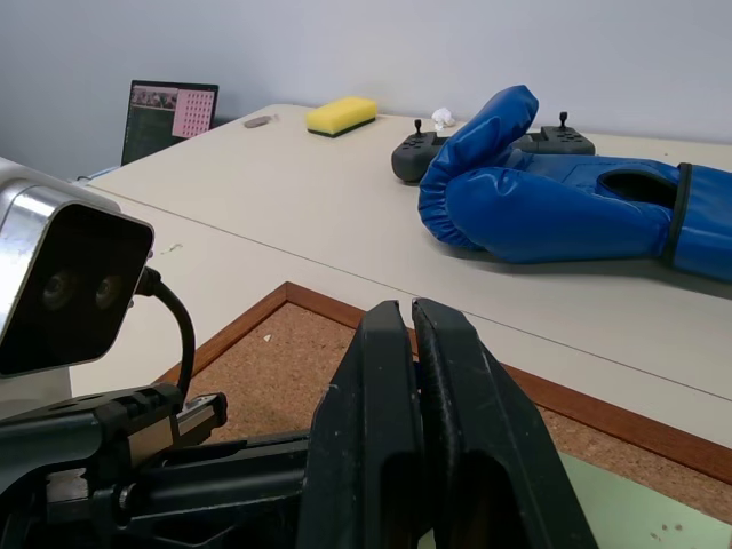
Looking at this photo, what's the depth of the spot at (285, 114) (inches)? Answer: The camera is 32.0 inches from the spot at (285, 114).
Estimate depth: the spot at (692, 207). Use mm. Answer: Close to 308 millimeters.
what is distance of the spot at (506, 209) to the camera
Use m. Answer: Around 0.327 meters.
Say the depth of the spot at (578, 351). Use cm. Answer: It's roughly 27.8 centimeters from the lens.
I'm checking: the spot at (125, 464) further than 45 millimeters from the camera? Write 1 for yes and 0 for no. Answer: 1
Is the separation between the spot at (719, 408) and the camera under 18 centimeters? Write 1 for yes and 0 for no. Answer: 0
